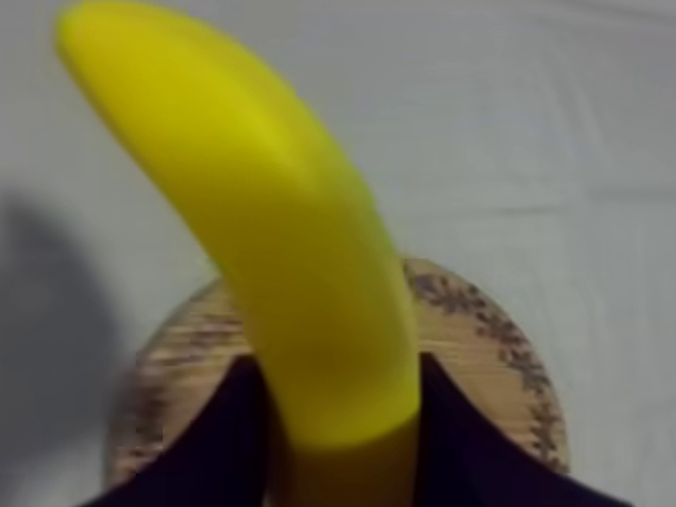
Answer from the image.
From the lens, the point at (109, 160) is about 0.443 m away.
Between the point at (552, 183) and the point at (188, 388), the one closer to the camera is the point at (188, 388).
The depth at the point at (34, 370) is 0.389 m.
From the lens, the point at (636, 356) is about 0.512 m away.
The distance from the point at (188, 388) to the point at (524, 385) is 0.247 m.
